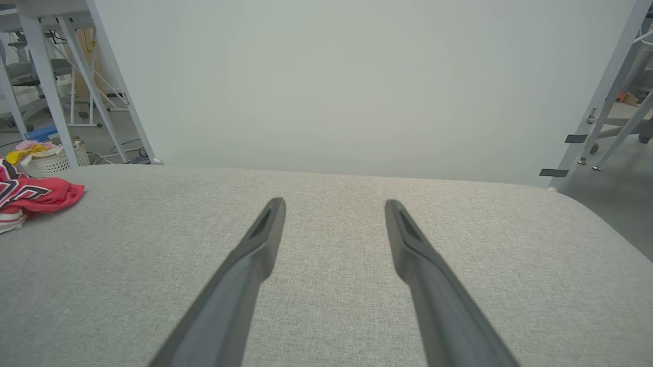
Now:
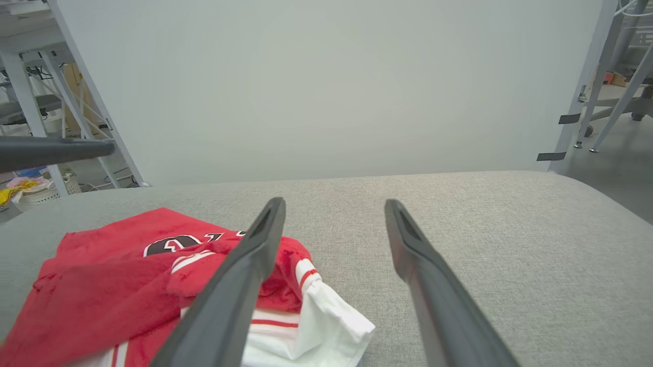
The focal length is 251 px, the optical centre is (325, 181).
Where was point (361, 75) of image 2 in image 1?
[380, 75]
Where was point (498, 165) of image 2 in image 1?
[502, 176]
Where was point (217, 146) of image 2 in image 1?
[231, 130]
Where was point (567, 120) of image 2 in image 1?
[573, 139]
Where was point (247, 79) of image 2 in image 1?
[267, 69]
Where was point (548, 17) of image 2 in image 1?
[569, 38]
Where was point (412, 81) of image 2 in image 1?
[428, 87]
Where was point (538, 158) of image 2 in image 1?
[541, 173]
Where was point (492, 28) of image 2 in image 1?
[513, 43]
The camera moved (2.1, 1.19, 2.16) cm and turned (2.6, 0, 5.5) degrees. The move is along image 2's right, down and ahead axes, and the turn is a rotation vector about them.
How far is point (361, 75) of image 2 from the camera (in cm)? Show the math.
In image 1: (380, 75)
Lens distortion: small
With the camera's turn undone = (380, 75) rotated by (-2.6, 0, -5.5) degrees = (369, 84)
Disparity in y = 84 - 75 = 9 px, too small to triangulate
Estimated depth ≈ 55.8 cm
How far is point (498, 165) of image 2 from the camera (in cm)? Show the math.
In image 1: (502, 176)
Lens distortion: small
With the camera's turn undone = (502, 176) rotated by (-2.6, 0, -5.5) degrees = (501, 170)
Disparity in y = 170 - 165 = 5 px, too small to triangulate
Estimated depth ≈ 62.6 cm
